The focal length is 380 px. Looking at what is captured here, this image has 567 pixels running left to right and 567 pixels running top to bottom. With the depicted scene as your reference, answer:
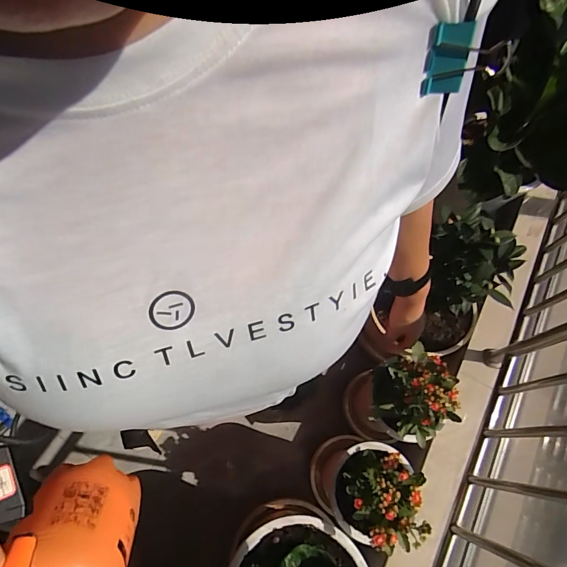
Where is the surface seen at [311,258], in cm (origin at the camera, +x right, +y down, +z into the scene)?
(1.6, -1.4, 21.3)

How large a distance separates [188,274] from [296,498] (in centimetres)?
120.7

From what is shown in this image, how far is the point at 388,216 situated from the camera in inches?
9.22

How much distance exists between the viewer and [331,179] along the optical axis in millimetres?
200

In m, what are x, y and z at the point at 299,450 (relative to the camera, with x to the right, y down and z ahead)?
(0.053, 0.568, 1.295)

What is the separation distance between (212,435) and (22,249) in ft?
4.275

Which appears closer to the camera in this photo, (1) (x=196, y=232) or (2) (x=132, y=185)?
(2) (x=132, y=185)

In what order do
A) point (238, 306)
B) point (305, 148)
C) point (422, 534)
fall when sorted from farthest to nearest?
point (422, 534), point (238, 306), point (305, 148)

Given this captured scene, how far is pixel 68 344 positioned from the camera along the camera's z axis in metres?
0.194

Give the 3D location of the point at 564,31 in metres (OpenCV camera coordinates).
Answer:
(0.787, -0.704, 1.065)

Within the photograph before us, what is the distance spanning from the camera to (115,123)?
154mm

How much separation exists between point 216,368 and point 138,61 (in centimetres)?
16.1

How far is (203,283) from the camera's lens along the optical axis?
20.3 centimetres

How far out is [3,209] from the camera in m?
0.163

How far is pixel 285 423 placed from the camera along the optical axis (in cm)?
133.9

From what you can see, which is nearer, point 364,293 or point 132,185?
point 132,185

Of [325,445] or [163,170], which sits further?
[325,445]

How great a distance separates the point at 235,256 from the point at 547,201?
1.621 metres

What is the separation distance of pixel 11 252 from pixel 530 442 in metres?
1.238

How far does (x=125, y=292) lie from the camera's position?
189 mm

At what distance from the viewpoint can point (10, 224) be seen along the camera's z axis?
0.541 ft

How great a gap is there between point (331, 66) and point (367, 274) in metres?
0.125

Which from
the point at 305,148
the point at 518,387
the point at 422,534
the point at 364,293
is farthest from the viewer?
the point at 518,387
